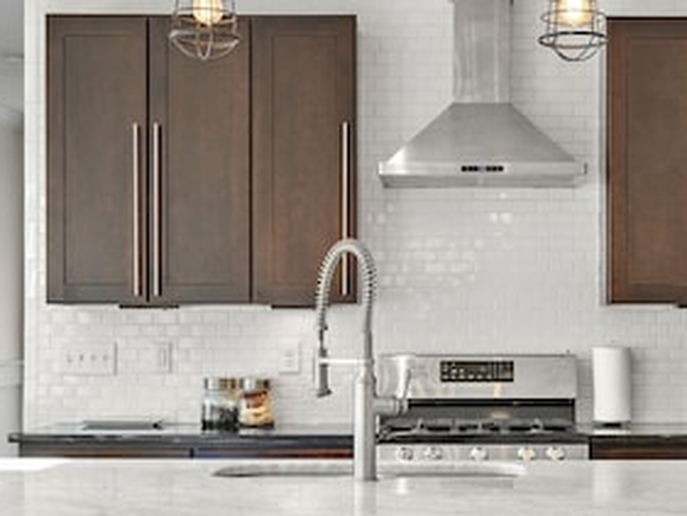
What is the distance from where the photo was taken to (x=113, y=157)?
17.8 ft

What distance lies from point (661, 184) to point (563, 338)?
743mm

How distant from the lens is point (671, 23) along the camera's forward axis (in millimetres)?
5301

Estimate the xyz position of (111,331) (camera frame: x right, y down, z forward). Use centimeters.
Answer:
(-92, 30, 572)

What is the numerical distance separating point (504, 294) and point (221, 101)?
1335 millimetres

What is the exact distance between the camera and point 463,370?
5.41 metres

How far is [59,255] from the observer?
5437mm

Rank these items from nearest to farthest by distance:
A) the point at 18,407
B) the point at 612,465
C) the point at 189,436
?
the point at 612,465 → the point at 189,436 → the point at 18,407

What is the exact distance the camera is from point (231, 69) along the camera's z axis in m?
5.40

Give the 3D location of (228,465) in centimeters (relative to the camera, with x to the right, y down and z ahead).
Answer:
(-29, 53, 360)

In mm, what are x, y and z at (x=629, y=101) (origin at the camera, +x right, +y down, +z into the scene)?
(1092, -600, 5308)

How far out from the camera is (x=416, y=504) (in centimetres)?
278

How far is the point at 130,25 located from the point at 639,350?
234cm

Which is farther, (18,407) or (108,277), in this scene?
(18,407)

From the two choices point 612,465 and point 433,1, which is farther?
point 433,1

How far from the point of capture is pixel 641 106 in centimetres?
530

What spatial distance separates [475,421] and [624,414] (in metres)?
0.58

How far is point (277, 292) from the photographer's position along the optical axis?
17.5 feet

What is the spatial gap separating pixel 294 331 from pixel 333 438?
2.40 ft

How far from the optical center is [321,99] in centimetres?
537

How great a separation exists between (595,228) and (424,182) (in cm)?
72

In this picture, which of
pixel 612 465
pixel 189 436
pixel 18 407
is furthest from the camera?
pixel 18 407

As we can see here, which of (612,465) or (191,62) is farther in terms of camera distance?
(191,62)
